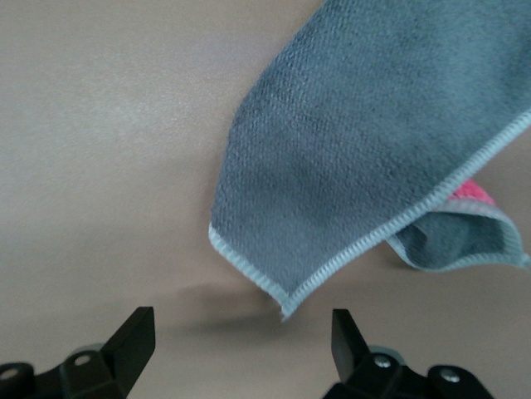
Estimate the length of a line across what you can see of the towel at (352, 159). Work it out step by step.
True span ≈ 11.6 cm
Edges: (223, 159), (489, 159)
Apparent span = 489 - 223 = 266 px
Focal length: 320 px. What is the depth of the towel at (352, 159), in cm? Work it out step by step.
Distance from the camera = focal length * true span / apparent span = 320 * 11.6 / 266 = 14.0 cm
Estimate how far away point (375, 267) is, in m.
0.167
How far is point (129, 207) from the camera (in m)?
0.167
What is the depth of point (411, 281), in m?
0.167
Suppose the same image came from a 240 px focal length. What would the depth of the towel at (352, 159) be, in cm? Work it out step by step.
Distance from the camera = focal length * true span / apparent span = 240 * 11.6 / 266 = 10.5 cm
